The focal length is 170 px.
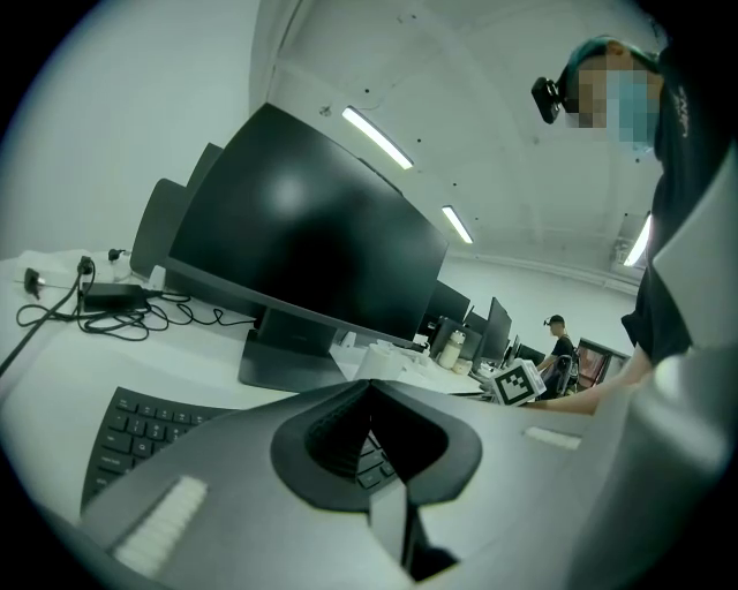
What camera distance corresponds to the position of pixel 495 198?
2.637 m

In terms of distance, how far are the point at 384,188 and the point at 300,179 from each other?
16.9 cm

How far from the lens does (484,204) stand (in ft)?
9.508

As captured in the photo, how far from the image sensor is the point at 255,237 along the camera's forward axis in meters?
0.228

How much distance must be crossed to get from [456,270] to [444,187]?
2.207 metres

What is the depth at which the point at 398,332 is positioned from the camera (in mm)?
411

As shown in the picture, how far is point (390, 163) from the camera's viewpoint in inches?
114.37

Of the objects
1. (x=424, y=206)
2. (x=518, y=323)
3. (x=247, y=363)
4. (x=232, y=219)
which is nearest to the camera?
(x=232, y=219)

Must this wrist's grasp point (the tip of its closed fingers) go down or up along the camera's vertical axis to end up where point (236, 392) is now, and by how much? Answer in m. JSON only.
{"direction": "down", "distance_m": 0.084}

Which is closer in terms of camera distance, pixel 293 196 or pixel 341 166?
pixel 293 196

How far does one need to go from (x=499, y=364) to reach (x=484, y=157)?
2931 mm

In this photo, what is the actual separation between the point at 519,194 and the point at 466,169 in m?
1.049

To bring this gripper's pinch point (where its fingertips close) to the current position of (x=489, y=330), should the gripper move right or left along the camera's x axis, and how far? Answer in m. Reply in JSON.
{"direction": "right", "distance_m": 0.581}

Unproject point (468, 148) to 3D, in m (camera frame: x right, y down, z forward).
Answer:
(1.518, -2.233, 1.975)

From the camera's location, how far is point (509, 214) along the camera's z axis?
2.796m

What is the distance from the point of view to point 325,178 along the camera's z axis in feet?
0.869

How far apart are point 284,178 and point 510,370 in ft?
1.587

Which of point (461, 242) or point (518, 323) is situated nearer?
point (518, 323)

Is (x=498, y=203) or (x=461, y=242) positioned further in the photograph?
(x=461, y=242)

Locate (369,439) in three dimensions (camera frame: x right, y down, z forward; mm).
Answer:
(0, 199, 196)

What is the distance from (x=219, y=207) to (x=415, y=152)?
11.265 ft

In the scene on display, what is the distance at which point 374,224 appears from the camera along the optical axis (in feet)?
1.076

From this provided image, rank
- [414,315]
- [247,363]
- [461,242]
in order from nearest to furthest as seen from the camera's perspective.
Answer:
[247,363] < [414,315] < [461,242]

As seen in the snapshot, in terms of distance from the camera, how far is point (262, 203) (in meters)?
0.223

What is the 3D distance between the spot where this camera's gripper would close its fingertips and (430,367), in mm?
639

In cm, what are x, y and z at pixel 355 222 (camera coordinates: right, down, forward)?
(-2.5, -13.1, 30.8)

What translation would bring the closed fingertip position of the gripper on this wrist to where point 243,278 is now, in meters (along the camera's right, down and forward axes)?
(-0.196, -0.077, 0.118)
